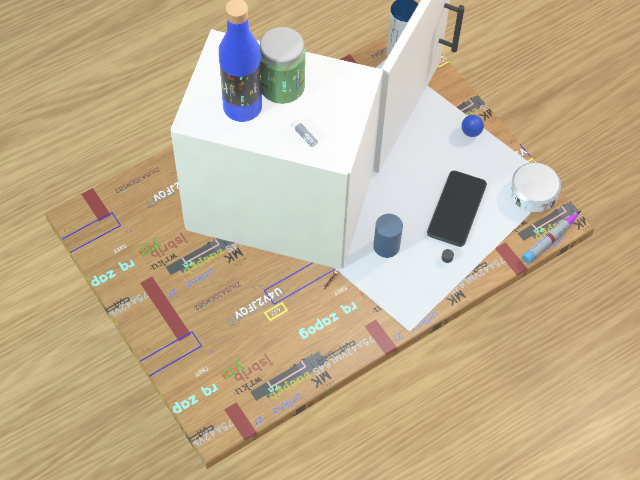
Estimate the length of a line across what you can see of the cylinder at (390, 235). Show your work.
Actual span ≈ 4.3 cm
Edge pixels: (374, 234), (400, 237)
Apparent span = √((400 - 374)² + (237 - 234)²) = 26 px
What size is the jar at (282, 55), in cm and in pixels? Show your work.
Actual span ≈ 11.8 cm
Edge pixels: (282, 27), (282, 103)
Apparent span = 103 - 27 = 76 px
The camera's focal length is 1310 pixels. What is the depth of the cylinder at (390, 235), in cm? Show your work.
Depth = focal length · actual span / apparent span = 1310 · 4.3 / 26 = 216.7 cm
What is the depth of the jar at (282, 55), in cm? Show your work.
Depth = focal length · actual span / apparent span = 1310 · 11.8 / 76 = 203.4 cm
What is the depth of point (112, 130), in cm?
325.8
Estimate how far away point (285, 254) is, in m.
2.199
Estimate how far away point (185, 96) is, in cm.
199.6
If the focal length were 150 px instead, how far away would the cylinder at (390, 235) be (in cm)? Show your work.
Depth = focal length · actual span / apparent span = 150 · 4.3 / 26 = 24.8 cm
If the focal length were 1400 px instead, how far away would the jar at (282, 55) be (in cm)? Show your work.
Depth = focal length · actual span / apparent span = 1400 · 11.8 / 76 = 217.4 cm
